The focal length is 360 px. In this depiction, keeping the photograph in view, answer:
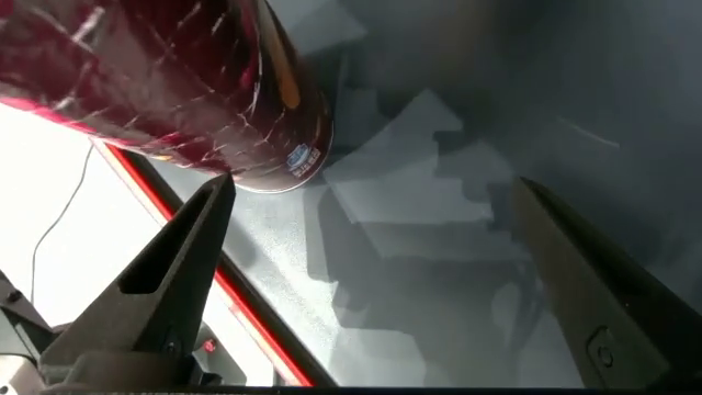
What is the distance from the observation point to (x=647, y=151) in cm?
19.6

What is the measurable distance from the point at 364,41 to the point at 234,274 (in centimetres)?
15.8

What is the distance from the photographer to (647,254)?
18.9cm

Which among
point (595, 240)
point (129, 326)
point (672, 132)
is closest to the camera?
point (129, 326)

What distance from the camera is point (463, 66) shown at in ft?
0.687

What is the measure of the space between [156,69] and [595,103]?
22.2 cm

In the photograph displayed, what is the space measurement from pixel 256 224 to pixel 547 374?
0.584ft

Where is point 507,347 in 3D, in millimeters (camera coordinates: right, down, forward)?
(83, 82, 188)

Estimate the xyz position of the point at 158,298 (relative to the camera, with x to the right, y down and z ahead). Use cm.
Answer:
(-3.9, 2.2, 7.2)

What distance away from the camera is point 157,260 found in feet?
0.274

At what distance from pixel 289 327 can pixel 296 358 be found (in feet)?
0.055

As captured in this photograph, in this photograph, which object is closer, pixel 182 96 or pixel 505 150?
pixel 182 96

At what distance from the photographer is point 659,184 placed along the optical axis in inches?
7.61

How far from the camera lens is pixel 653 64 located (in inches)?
7.94

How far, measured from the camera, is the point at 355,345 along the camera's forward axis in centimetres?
19.5

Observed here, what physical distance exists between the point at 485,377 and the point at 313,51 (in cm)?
21.0

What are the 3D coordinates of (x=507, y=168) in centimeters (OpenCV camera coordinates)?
(8.8, -1.4, 20.0)

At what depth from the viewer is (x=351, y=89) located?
0.213m

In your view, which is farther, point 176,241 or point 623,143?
point 623,143

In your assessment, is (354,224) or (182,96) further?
(354,224)

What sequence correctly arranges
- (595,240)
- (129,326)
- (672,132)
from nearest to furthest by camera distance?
(129,326) → (595,240) → (672,132)

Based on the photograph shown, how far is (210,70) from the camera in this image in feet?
0.266

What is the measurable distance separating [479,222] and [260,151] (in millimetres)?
128
